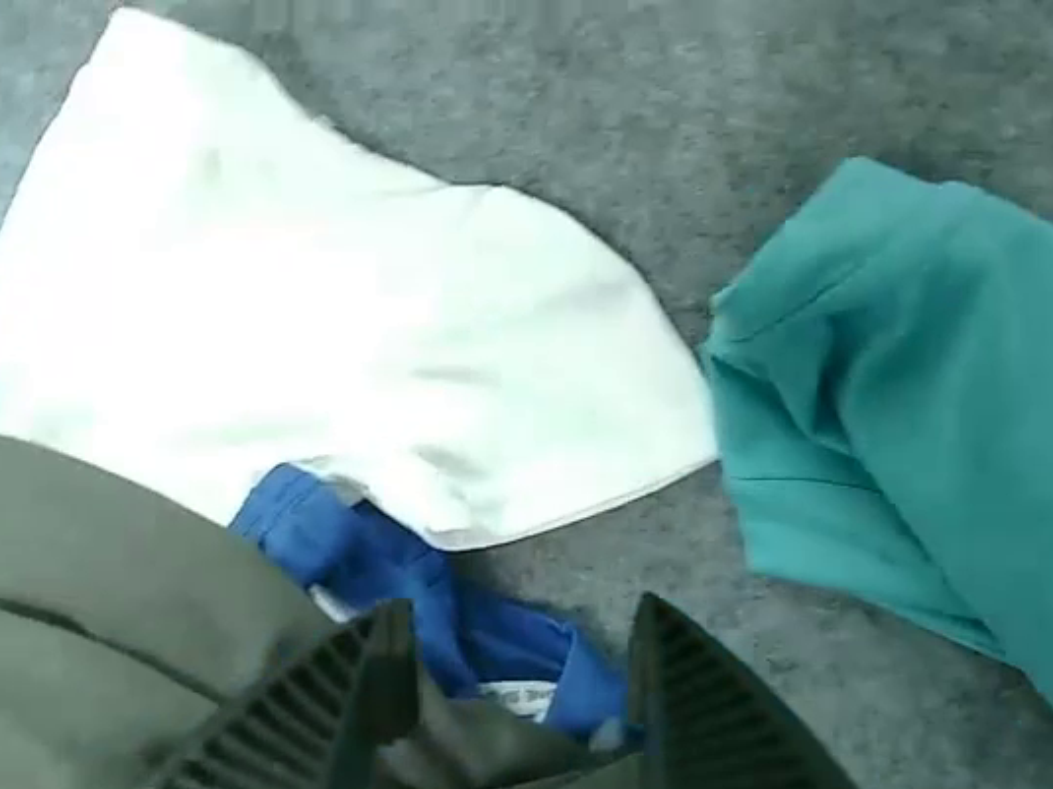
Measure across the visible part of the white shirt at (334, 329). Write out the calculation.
Real span: about 20.7 cm
Edges: (14, 199), (689, 473)
Span in pixels = sqrt((689 - 14)^2 + (473 - 199)^2) = 728 px
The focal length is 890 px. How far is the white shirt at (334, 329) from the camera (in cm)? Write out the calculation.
Distance = focal length * real span / span in pixels = 890 * 20.7 / 728 = 25.3 cm
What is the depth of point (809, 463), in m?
0.24
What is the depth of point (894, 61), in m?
0.25
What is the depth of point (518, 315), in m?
0.25
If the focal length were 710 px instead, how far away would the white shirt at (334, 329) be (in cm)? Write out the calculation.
Distance = focal length * real span / span in pixels = 710 * 20.7 / 728 = 20.2 cm
